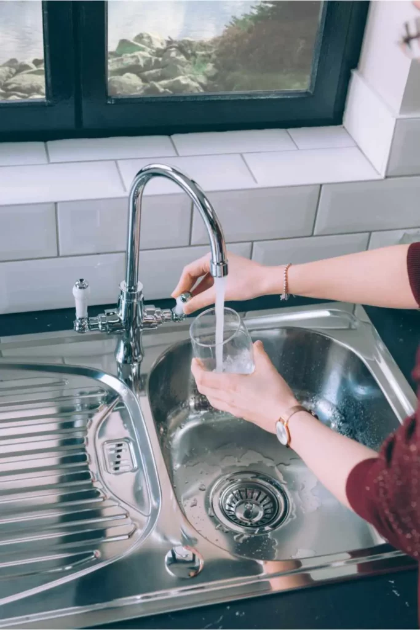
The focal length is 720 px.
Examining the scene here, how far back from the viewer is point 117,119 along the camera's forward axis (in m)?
1.34

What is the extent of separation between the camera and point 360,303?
47.3 inches

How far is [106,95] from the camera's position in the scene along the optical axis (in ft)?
4.32

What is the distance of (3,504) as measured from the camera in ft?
3.37

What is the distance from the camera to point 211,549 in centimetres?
96

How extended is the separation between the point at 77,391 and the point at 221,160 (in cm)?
49

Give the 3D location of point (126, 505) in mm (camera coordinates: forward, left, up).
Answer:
(1038, 120, -273)

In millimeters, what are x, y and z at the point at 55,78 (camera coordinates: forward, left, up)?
(1271, 271, 415)

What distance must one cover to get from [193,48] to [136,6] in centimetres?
13

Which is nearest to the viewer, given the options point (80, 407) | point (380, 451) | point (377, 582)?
point (380, 451)

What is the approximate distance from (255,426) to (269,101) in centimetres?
62

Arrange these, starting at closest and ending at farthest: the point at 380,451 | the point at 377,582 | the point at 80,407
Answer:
the point at 380,451 → the point at 377,582 → the point at 80,407

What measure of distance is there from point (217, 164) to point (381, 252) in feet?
1.13

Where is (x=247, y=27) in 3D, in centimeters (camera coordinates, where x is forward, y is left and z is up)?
(135, -7, 54)

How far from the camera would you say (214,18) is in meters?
1.33

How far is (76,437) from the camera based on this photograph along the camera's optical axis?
44.5 inches

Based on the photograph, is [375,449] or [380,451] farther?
[375,449]

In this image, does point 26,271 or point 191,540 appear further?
point 26,271

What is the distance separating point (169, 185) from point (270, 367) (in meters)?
0.40

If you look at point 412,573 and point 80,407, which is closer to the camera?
point 412,573

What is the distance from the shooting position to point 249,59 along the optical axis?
1389 millimetres

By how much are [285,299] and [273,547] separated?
43 centimetres

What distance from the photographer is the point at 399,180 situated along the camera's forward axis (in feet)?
4.37
